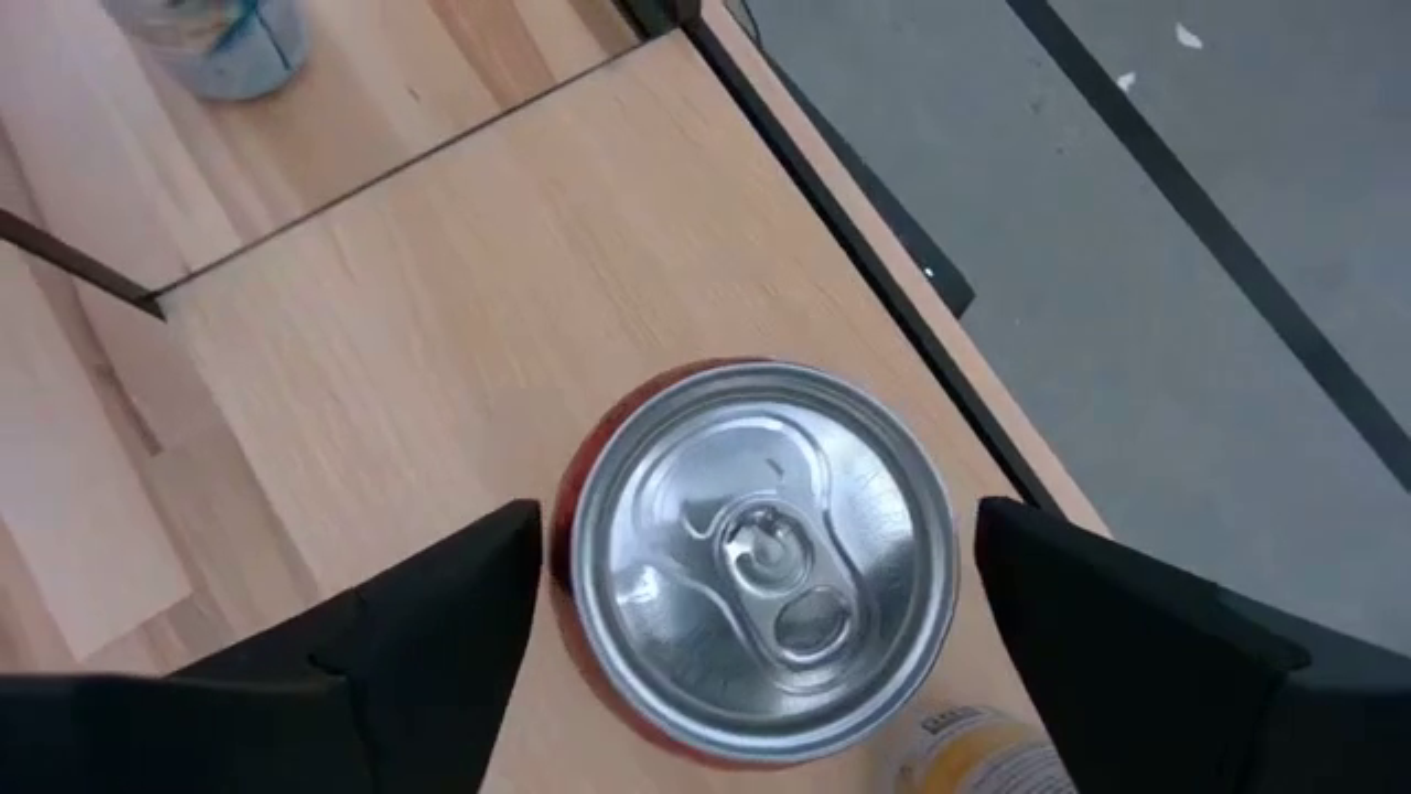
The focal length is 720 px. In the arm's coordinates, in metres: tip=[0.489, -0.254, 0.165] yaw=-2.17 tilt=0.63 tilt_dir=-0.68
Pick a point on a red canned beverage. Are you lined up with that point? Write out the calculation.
Red canned beverage: pixel (761, 554)
Where the gripper would land if it went straight down: (767, 520)
Error right in the image ≈ -0.001 m
Error up in the image ≈ -0.006 m
Image right, in the arm's axes = (cos(yaw), sin(yaw)) = (cos(-2.17), sin(-2.17)) = (-0.564, -0.826)
Image up, in the arm's axes = (-sin(yaw), cos(yaw)) = (0.826, -0.564)
Move = error right × image right + error up × image up = -0.001 × (-0.564, -0.826) + (-0.006) × (0.826, -0.564) = (-0.004, 0.004) m
Goal = tip + move = (0.489, -0.254) + (-0.004, 0.004) = (0.485, -0.250) m
Distance to move = √((-0.004)² + 0.004²) = 0.006 m
Lined up (within 0.02 m)? 0.006 < 0.02, so yes
